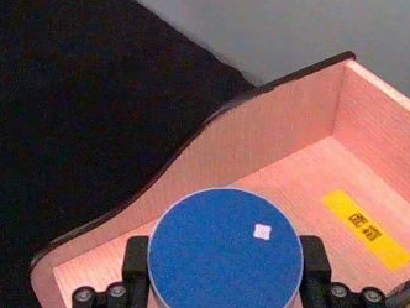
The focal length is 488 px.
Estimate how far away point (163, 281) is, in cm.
14.3
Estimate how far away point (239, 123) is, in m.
0.24
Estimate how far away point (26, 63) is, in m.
0.50
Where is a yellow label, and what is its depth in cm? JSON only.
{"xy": [365, 228], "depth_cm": 24.0}
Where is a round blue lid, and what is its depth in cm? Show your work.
Location: (226, 260)
Endpoints: (148, 260), (303, 260)
Apparent span = 303 - 148 = 155 px
Actual span: about 4.6 cm
Depth = focal length * actual span / apparent span = 488 * 4.6 / 155 = 14.5 cm
